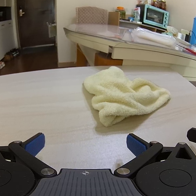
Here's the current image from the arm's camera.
1. distance camera pixel [148, 100]
Tell me briefly.
245 millimeters.
2. distance camera the towel at pixel [126, 96]
Tell me briefly.
212 millimeters.
3. distance camera the desk at pixel [16, 110]
Tell me briefly.
218 millimeters.
4. distance camera pixel [151, 1]
Tell me briefly.
1318 millimeters.
5. distance camera pixel [33, 55]
Tell me briefly.
2370 millimeters.
6. distance camera pixel [124, 2]
Tell me briefly.
1465 millimeters.
